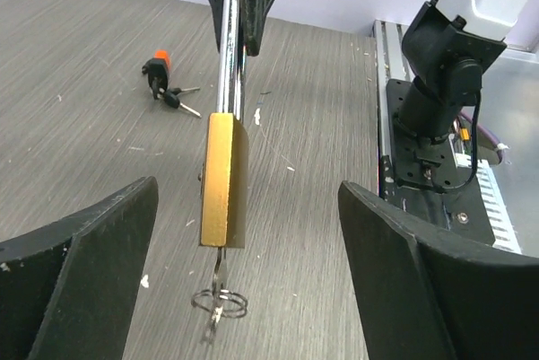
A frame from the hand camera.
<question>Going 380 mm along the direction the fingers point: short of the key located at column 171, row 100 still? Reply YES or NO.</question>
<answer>NO</answer>
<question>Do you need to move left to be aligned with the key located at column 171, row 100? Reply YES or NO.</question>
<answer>YES</answer>
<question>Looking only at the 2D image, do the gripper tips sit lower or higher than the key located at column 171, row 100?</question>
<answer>lower</answer>
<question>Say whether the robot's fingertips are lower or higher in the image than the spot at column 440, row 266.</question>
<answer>higher</answer>
